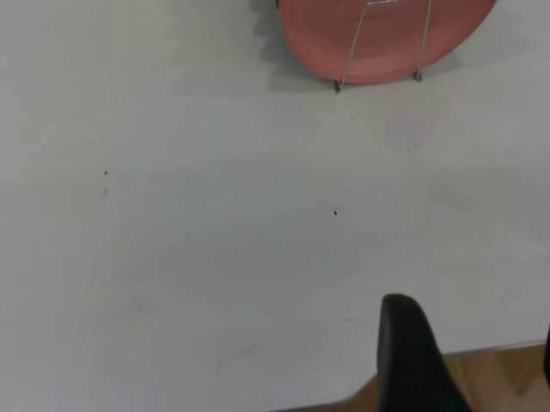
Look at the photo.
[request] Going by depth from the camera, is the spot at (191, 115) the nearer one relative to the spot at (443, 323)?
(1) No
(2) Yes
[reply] 1
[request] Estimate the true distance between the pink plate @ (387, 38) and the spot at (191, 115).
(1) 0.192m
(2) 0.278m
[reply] 1
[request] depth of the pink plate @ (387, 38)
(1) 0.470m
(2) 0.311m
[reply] 1
